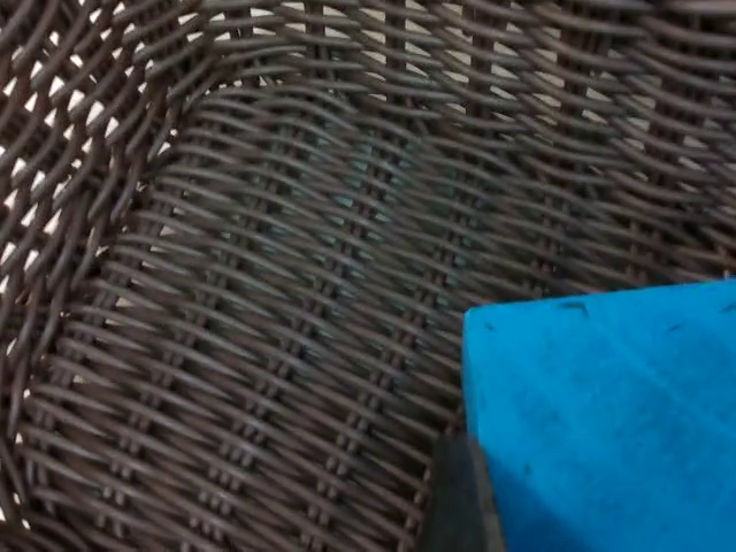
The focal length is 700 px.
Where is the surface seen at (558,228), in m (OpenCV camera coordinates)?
(0.047, -0.017, 0.171)

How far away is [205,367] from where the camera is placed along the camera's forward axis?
6.62 inches

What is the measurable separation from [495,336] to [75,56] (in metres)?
0.124

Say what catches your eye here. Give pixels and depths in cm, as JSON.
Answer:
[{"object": "blue cube", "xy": [598, 414], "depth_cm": 10.7}]

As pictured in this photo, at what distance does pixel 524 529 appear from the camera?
0.103 meters

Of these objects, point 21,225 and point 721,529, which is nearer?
point 721,529

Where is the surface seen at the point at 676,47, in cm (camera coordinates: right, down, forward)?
(6.3, -5.0, 14.3)

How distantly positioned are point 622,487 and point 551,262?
7.5 centimetres

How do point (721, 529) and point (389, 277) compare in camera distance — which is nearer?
point (721, 529)

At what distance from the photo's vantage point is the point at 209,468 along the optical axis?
16.0 centimetres

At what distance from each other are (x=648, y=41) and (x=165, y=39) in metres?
0.116

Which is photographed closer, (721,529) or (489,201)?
(721,529)

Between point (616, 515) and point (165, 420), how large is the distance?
0.103 metres

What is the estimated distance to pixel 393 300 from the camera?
16.9 centimetres

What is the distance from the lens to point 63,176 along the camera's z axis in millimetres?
172

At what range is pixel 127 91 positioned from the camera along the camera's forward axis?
0.180 m

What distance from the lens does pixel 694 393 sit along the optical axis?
106 mm

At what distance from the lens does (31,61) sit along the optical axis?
0.160m
